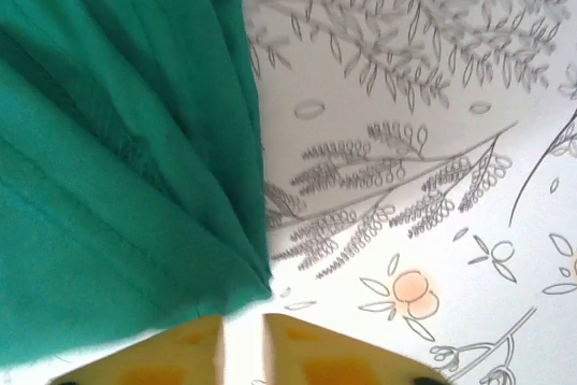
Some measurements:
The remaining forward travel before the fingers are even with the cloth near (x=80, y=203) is 2.5 cm.
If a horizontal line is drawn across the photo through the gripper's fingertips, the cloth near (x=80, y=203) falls above it.
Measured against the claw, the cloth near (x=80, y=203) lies left.
